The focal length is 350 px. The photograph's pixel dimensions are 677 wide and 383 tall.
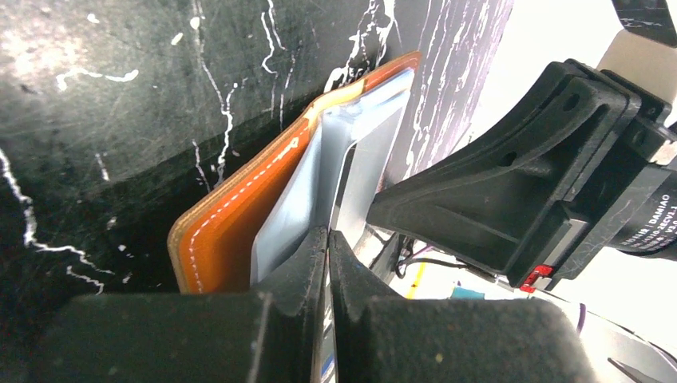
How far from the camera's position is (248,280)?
0.11 metres

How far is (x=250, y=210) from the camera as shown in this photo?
0.10 meters

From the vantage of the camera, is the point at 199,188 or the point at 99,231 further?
the point at 199,188

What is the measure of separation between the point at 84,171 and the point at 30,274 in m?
0.02

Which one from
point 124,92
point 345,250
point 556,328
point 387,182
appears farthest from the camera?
point 387,182

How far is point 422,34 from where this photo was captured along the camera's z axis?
20.0 centimetres

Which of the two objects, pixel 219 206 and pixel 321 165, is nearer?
pixel 219 206

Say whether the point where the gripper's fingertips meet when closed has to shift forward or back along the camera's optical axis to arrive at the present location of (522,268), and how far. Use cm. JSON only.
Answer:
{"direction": "forward", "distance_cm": 2.1}

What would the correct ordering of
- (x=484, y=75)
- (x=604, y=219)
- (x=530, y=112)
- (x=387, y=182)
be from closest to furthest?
(x=604, y=219) → (x=530, y=112) → (x=387, y=182) → (x=484, y=75)

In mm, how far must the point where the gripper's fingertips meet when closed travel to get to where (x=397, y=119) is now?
62

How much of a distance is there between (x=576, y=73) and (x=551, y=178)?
0.159 ft

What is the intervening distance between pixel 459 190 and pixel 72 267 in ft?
0.51

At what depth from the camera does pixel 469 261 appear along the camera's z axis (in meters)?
0.18

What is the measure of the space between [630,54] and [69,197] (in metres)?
0.21

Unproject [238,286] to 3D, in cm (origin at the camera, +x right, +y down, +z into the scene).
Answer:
(-2.8, 2.7, 10.2)

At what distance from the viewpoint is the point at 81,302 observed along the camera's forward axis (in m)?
0.03

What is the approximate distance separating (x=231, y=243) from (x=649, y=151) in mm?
148

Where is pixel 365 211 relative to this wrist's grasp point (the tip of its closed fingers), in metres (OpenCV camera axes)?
(0.020, -0.009, 0.035)

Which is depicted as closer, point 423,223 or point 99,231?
point 99,231

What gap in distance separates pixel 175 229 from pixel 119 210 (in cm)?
1.2

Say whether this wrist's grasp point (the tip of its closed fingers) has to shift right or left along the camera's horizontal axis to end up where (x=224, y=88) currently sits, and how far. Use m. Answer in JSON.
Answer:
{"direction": "left", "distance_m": 0.024}

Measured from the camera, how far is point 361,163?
0.14 m

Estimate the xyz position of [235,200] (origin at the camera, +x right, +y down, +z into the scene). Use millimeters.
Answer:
(-25, 2, 91)

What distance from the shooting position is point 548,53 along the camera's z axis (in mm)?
564

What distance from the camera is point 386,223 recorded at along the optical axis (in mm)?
194

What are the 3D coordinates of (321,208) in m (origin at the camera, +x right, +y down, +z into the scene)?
(-0.004, 0.005, 0.135)

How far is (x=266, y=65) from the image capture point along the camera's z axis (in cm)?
9.3
